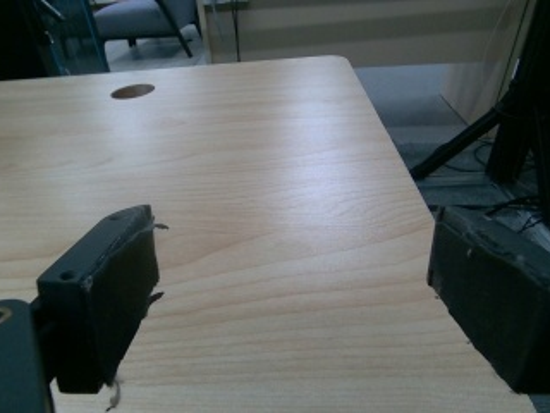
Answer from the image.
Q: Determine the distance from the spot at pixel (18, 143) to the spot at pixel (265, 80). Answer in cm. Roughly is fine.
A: 25 centimetres
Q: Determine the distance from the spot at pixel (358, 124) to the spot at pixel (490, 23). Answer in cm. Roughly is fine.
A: 143 centimetres
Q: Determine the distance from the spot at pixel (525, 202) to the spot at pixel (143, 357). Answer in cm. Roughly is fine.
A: 136 centimetres
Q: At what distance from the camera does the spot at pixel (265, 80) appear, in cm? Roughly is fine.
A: 42 centimetres
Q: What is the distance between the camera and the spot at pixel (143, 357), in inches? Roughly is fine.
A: 6 inches
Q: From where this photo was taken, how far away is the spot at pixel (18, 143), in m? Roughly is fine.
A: 0.32 metres
